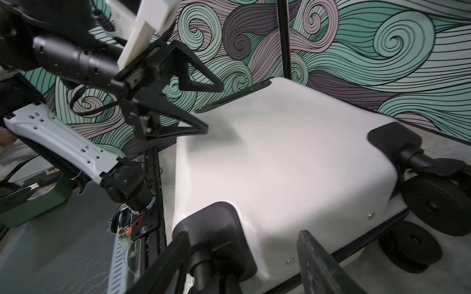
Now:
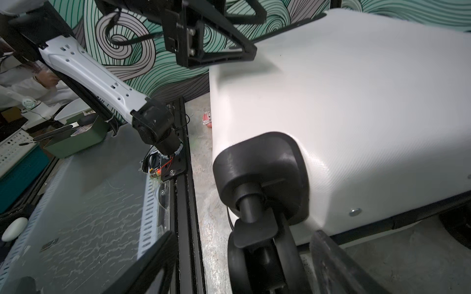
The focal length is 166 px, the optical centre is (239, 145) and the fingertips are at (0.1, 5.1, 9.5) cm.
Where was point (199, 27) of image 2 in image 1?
[151, 114]
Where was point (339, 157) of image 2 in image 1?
[268, 221]
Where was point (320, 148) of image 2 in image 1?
[254, 214]
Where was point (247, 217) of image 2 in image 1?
[198, 284]
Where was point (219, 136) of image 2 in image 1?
[178, 205]
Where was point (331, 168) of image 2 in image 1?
[261, 232]
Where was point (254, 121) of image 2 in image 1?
[208, 190]
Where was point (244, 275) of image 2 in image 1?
out of view
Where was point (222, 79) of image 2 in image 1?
[185, 146]
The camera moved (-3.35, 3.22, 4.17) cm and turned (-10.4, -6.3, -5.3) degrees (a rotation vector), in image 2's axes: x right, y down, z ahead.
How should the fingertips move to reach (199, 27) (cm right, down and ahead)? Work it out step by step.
Same point in image 1: (151, 114)
Lens distortion: small, but non-square pixels can throw off triangulation
Depth ≈ 17.0 cm
Right of the camera ≈ -4.1 cm
Down from the camera ≈ -11.4 cm
Offset = (right, down, depth) - fingertips = (-4.1, -11.4, 17.0) - (0.1, 5.1, 9.5) = (-4.2, -16.5, 7.5) cm
Between the fingers? no
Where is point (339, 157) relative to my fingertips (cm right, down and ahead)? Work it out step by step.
Same point in image 1: (268, 221)
Lens distortion: small
With the camera's turn undone = (268, 221) rotated by (10.4, 6.3, 5.3) degrees = (279, 191)
Parallax in x = 279 - 339 = -60 px
Pixels from centre = 279 - 239 = 40 px
Depth = (focal length · move right - pixels from centre · move ahead) / parallax = (166 · (-3.35) - 40 · 4.17) / (-60) = (-556.1 - 166.8) / (-60) = -722.9 / (-60) = 12.0 cm
Right of the camera = (x - centre x) · depth / focal length = (339 - 239) · 12.0 / 166 = 7.2 cm
Down from the camera = (y - centre y) · depth / focal length = (157 - 145) · 12.0 / 166 = 0.9 cm
Offset = (right, down, depth) - fingertips = (7.2, 0.9, 12.0) - (0.1, 5.1, 9.5) = (7.1, -4.2, 2.5) cm
Between the fingers? no
